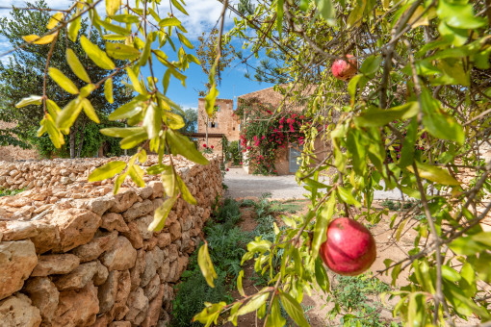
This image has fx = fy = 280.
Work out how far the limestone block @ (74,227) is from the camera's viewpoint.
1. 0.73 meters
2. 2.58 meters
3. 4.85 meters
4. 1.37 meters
4.
